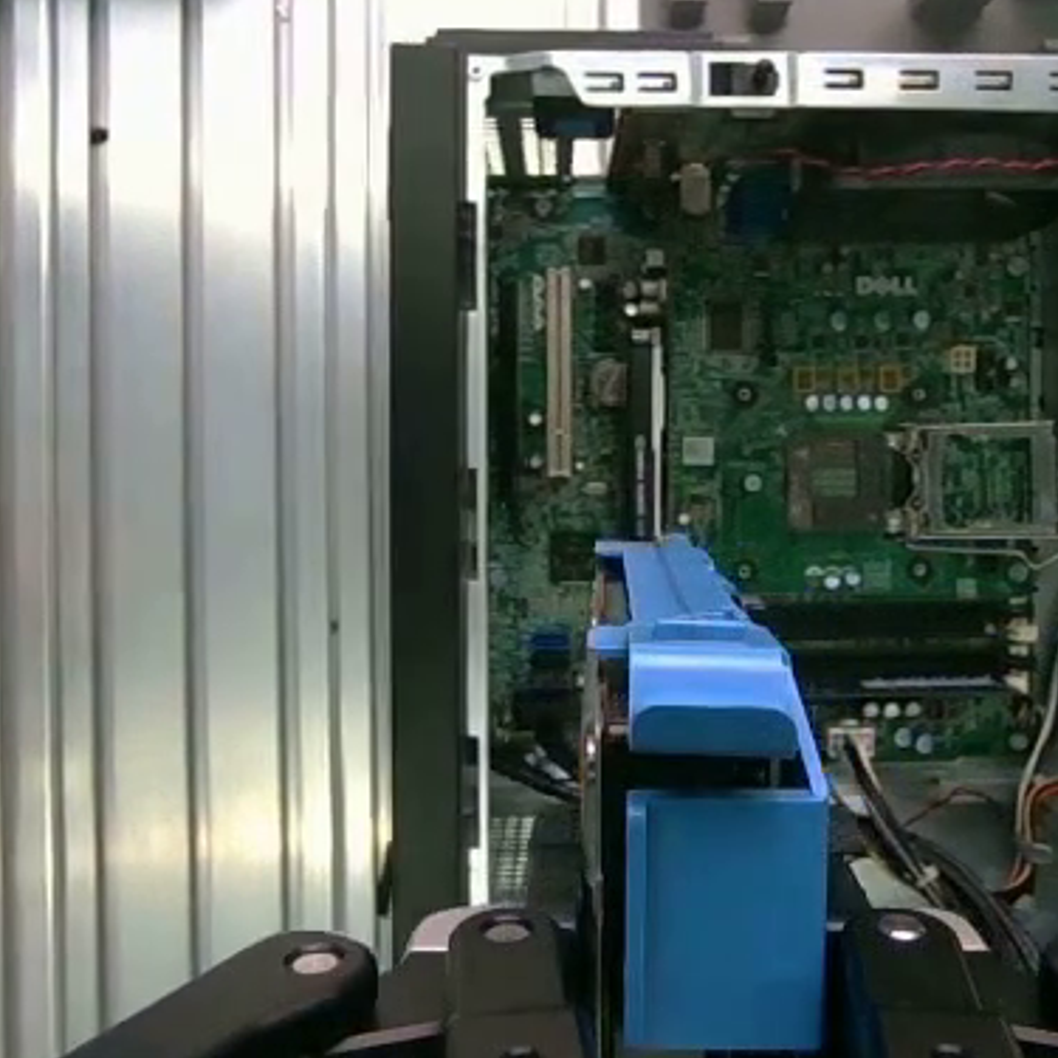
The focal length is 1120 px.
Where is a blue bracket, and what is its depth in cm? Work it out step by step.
Position in the image: (720, 861)
Opposite edges: (626, 804), (826, 787)
Apparent size = sqrt((826 - 626)**2 + (804 - 787)**2) = 201 px
Real size ~ 2.1 cm
Distance = focal length * real size / apparent size = 1120 * 2.1 / 201 = 11.7 cm
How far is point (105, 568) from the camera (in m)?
0.482
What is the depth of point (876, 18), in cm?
49.2
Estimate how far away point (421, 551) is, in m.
0.311
